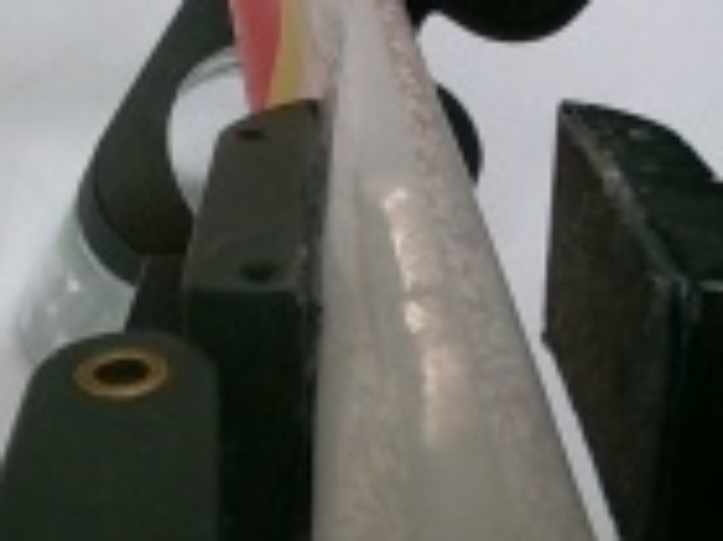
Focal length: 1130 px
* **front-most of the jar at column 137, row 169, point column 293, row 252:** point column 293, row 252
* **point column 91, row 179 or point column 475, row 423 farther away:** point column 91, row 179
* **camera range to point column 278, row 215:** 8.8 cm
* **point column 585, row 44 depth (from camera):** 39.3 cm
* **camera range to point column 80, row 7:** 31.4 cm
